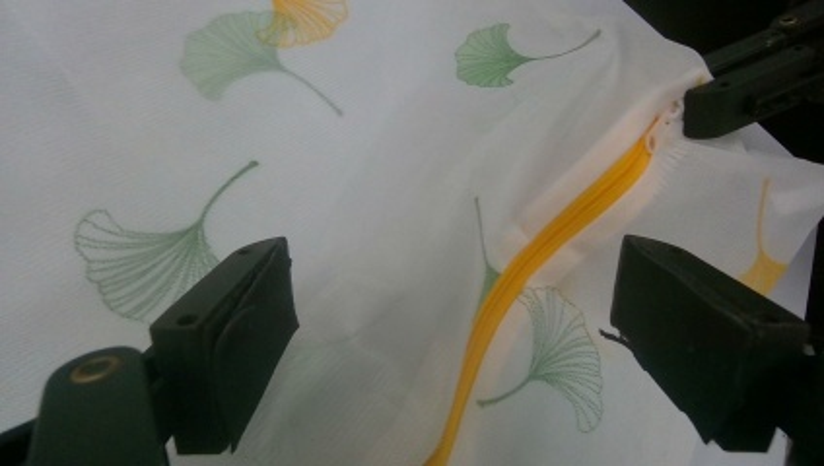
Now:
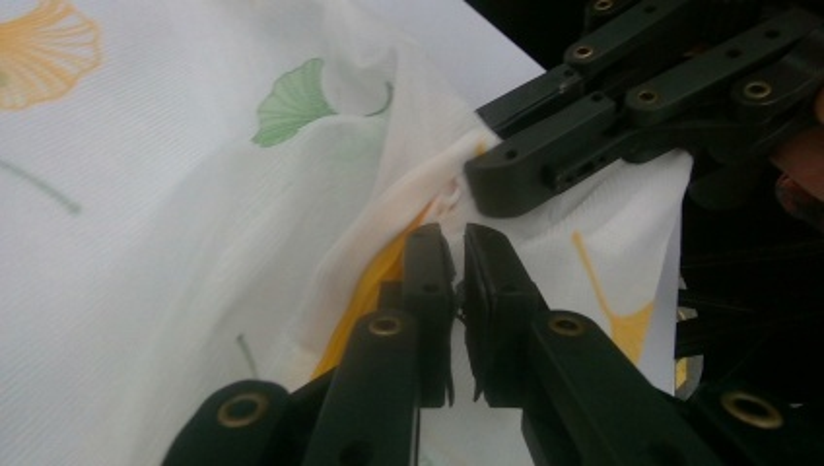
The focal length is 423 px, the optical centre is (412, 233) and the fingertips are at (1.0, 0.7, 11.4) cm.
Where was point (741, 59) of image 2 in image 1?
out of view
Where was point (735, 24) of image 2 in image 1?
out of view
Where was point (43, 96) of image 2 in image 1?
[318, 36]
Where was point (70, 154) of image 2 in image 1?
[335, 76]
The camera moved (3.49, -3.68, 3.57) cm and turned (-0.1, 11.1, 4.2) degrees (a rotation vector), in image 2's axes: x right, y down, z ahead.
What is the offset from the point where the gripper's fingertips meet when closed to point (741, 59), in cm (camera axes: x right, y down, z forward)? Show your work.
Same point in image 1: out of view, so can't triangulate
Estimated depth ≈ 12.0 cm
Right of the camera = (x - centre x) · depth / focal length = (741 - 412) · 12.0 / 423 = 9.3 cm
Down from the camera = (y - centre y) · depth / focal length = (59 - 233) · 12.0 / 423 = -4.9 cm
Offset = (right, down, depth) - fingertips = (9.3, -4.9, 12.0) - (1.0, 0.7, 11.4) = (8.3, -5.6, 0.6) cm
Between the fingers? no
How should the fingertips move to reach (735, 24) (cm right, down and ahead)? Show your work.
Same point in image 1: out of view, so can't triangulate
Estimated depth ≈ 13.5 cm
Right of the camera ≈ 10.4 cm
Down from the camera ≈ -6.8 cm
Offset = (right, down, depth) - fingertips = (10.4, -6.8, 13.5) - (1.0, 0.7, 11.4) = (9.4, -7.5, 2.1) cm
Between the fingers? no
